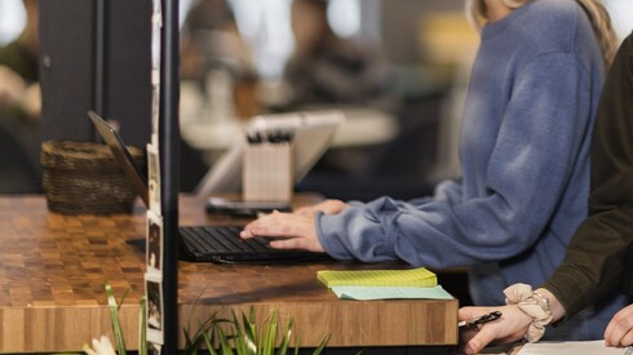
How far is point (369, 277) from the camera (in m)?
2.44
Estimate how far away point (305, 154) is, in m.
3.72
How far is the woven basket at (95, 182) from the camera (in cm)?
324.8
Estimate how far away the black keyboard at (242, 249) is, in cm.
265.0
